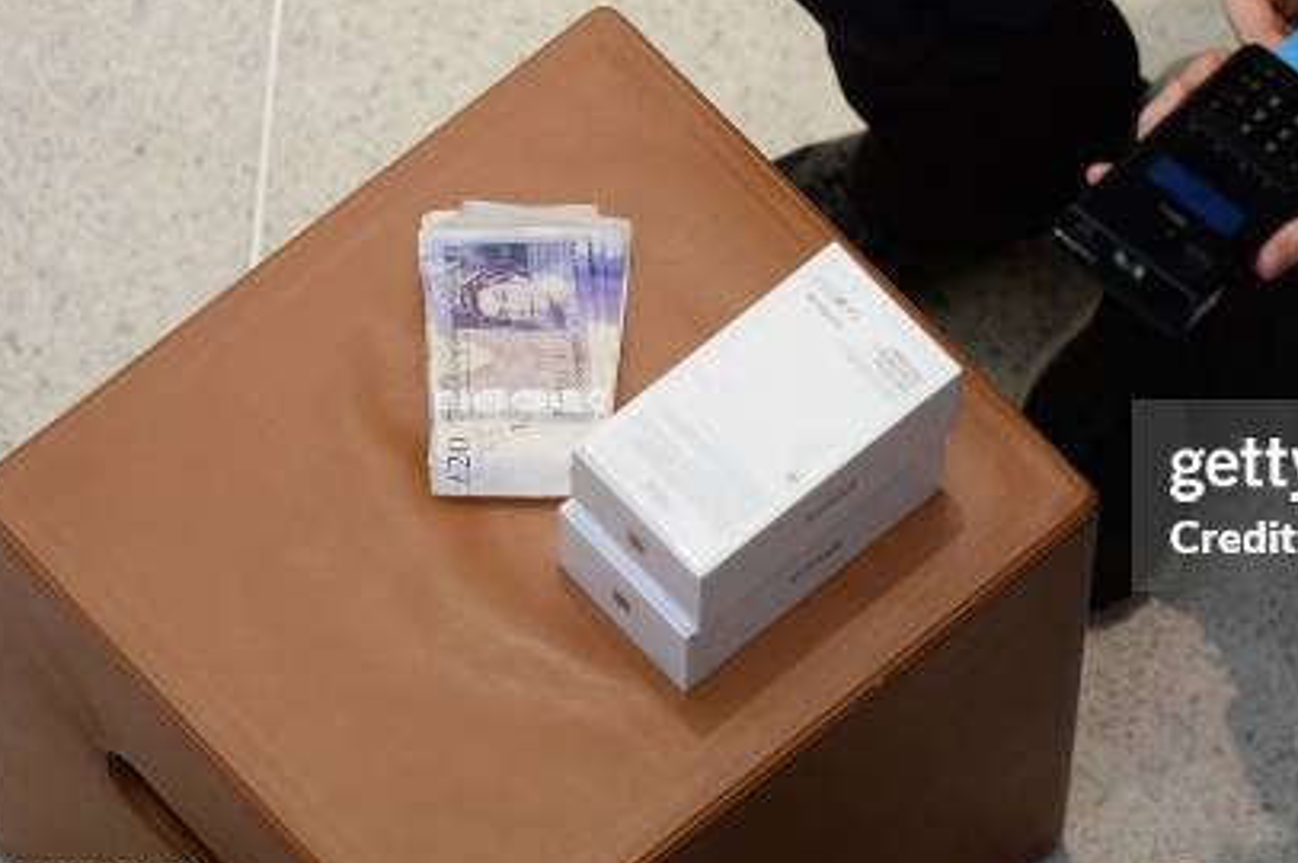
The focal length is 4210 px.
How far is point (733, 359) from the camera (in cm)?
166.1
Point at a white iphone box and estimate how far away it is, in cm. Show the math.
Position in the image: (768, 436)
Edges: (618, 548), (915, 324)
Size in the image = √((915 - 618)² + (548 - 324)²) = 372 px
Physical size ≈ 14.6 cm
Distance = focal length × physical size / size in the image = 4210 × 14.6 / 372 = 165.2 cm
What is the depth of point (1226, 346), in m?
2.13
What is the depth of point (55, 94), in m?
2.24
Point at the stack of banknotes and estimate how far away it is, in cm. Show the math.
Position in the image: (519, 340)
Edges: (497, 493), (538, 206)
Size in the image = √((538 - 497)² + (493 - 206)²) = 290 px
Physical size ≈ 12.2 cm
Distance = focal length × physical size / size in the image = 4210 × 12.2 / 290 = 177.1 cm
